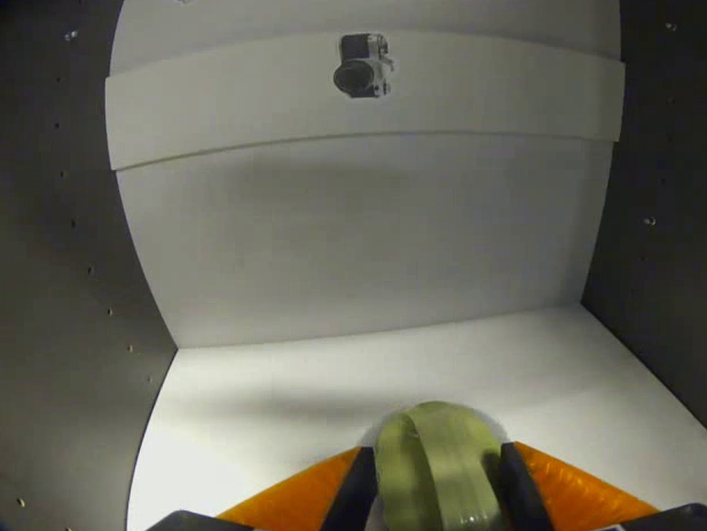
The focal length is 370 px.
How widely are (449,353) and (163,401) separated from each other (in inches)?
8.43

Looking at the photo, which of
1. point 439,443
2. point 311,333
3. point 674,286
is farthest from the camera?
point 311,333

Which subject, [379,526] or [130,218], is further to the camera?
[130,218]

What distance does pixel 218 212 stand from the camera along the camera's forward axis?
227 mm

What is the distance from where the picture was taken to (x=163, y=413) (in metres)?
0.211

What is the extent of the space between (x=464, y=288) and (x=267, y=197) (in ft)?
0.524

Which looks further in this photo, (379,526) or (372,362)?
(372,362)

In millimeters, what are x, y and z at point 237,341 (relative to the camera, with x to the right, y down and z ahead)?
(-95, 67, 279)

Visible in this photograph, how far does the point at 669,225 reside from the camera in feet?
0.548

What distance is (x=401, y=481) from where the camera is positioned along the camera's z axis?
0.123 meters

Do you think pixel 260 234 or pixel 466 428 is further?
pixel 260 234

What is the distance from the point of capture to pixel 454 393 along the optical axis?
0.210m

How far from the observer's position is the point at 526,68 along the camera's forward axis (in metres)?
0.185

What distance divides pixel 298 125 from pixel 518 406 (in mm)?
233

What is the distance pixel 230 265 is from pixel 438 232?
14.5cm

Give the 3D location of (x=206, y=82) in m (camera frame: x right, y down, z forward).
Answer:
(-0.096, -0.124, 0.185)

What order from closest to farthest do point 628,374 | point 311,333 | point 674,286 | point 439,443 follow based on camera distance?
point 439,443 < point 674,286 < point 628,374 < point 311,333

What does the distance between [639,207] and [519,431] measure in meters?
0.191

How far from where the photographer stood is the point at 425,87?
0.636ft

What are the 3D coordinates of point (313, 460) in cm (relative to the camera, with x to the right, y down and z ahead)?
(-2.8, 11.9, 17.5)

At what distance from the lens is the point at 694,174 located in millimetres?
138

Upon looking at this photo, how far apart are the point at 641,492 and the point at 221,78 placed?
13.77 inches

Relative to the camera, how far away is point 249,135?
0.204m
